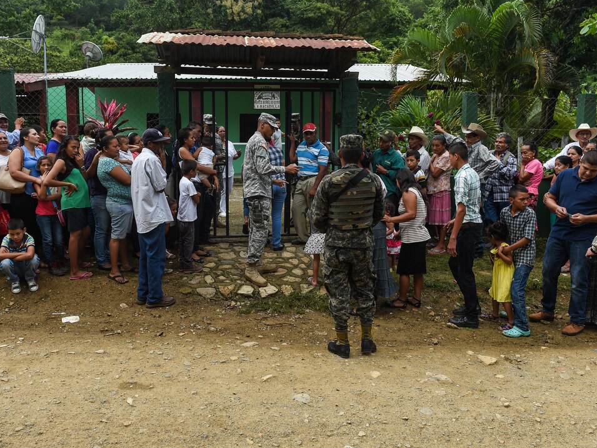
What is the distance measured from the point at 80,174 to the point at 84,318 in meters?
1.68

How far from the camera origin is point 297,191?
7157 mm

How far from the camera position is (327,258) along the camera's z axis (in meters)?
4.62

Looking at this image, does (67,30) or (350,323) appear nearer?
(350,323)

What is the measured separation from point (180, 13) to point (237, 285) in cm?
2103

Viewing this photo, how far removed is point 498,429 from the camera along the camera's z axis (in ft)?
11.9

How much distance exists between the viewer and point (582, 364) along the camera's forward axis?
4749 millimetres

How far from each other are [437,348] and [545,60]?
296 inches

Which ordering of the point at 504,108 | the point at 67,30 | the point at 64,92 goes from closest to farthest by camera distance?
the point at 504,108, the point at 64,92, the point at 67,30

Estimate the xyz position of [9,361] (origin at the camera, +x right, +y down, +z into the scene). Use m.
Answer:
(-2.38, 1.13, 4.52)

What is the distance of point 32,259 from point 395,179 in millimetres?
4246

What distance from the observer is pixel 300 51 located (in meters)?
7.25

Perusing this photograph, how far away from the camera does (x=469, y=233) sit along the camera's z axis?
5409mm

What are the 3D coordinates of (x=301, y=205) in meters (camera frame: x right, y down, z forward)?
(0.03, -0.24, 7.21)

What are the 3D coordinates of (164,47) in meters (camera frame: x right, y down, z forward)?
(-1.62, -2.13, 6.63)

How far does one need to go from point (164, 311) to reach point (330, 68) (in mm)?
4024

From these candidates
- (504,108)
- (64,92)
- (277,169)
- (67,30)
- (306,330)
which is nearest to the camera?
(306,330)

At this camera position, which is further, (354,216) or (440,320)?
(440,320)

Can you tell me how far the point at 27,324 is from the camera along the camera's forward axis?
17.8ft

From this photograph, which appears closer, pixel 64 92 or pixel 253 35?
pixel 253 35

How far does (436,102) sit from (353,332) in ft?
17.0

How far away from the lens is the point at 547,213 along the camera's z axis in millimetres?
8559

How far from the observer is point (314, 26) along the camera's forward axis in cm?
2418
